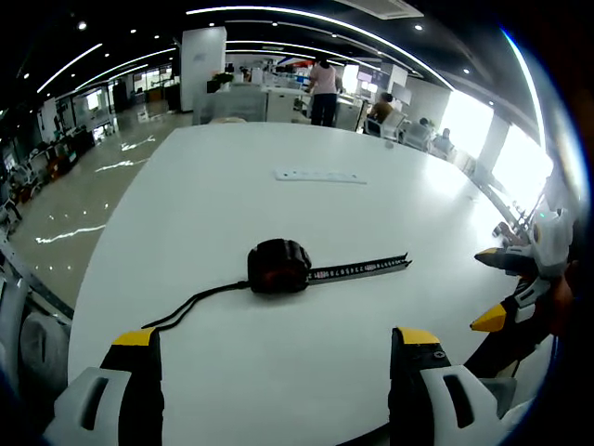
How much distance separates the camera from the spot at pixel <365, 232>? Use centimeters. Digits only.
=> 41.5
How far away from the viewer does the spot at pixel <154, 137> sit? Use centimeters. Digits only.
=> 264.1
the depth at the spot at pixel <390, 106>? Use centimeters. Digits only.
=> 250.7
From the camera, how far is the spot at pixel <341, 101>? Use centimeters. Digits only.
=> 304.6
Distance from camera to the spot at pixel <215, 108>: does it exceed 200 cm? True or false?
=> false
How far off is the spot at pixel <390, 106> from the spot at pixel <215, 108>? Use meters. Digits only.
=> 3.128
